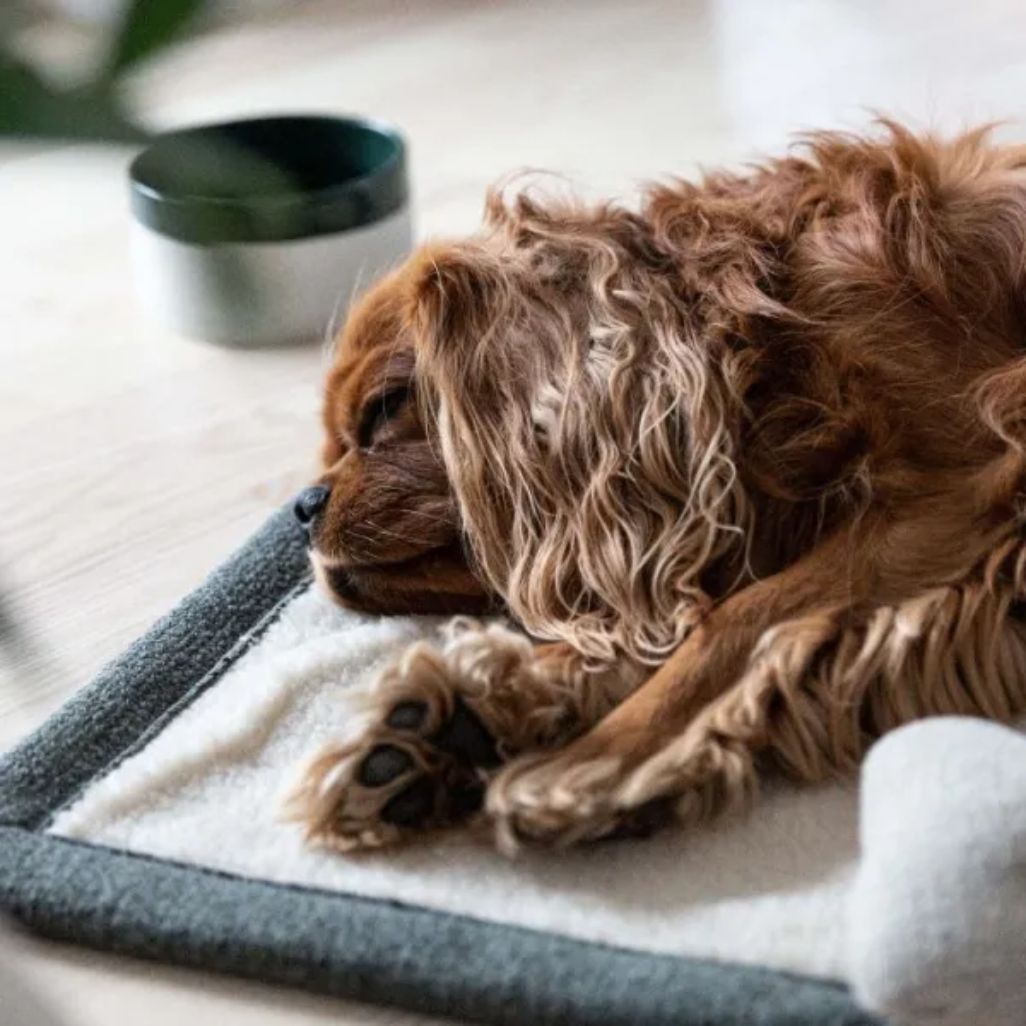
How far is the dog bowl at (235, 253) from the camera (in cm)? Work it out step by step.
Edge pixels: (133, 230), (413, 230)
True size ≈ 14.9 cm
Size in pixels = 413 - 133 = 280 px
Focal length ≈ 2240 px
Depth = focal length · true size / size in pixels = 2240 · 14.9 / 280 = 119.2 cm
